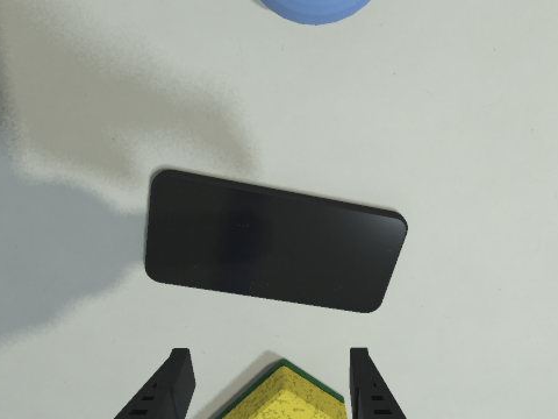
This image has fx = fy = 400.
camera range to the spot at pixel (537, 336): 28.7 centimetres
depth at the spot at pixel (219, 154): 23.2 centimetres
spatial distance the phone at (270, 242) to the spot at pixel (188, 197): 5.5 centimetres
